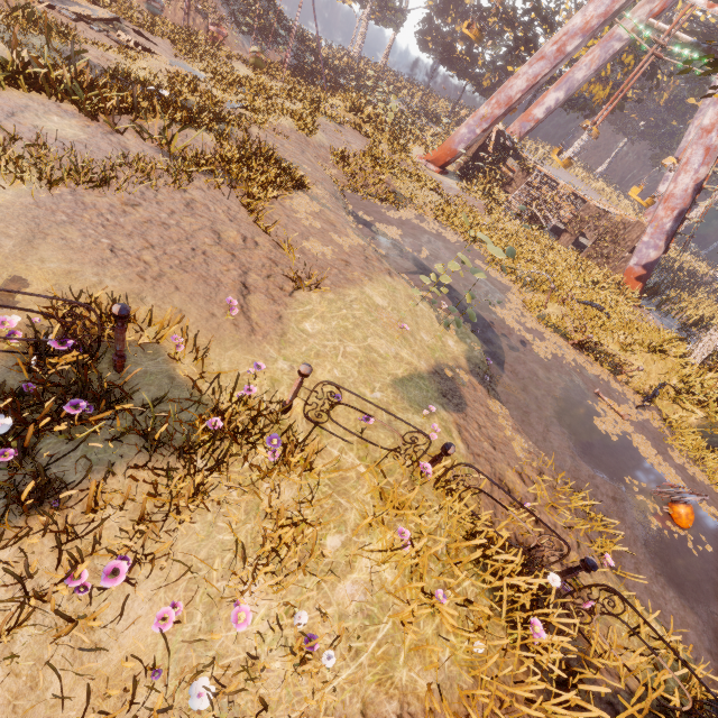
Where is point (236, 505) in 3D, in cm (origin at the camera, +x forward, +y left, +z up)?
(370, 127, -151)

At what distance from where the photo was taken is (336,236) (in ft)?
31.3

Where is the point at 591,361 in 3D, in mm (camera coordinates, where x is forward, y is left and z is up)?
(13055, -8465, -102)

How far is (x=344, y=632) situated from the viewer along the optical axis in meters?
3.04

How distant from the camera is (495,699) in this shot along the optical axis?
118 inches

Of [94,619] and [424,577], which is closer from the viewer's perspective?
[94,619]

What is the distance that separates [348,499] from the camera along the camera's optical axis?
3.89 metres

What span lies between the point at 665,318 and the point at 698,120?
12555mm

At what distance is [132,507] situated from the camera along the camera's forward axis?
3346 millimetres

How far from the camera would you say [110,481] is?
341 centimetres

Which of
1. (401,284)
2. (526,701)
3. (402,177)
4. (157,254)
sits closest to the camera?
(526,701)

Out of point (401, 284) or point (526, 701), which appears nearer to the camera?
point (526, 701)

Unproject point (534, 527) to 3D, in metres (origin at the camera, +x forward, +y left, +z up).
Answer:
(5.79, -2.83, -2.72)

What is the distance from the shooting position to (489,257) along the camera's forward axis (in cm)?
1599

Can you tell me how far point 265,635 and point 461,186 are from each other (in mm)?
24998

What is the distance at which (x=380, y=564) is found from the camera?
3422 millimetres

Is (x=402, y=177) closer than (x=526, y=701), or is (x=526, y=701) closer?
(x=526, y=701)

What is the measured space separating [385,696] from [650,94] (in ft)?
272

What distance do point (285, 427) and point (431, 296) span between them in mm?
7425

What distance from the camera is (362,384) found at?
583 cm

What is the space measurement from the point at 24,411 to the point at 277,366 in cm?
278

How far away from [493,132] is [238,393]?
103 feet

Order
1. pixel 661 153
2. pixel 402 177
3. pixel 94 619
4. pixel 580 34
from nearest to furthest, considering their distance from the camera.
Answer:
pixel 94 619
pixel 402 177
pixel 580 34
pixel 661 153
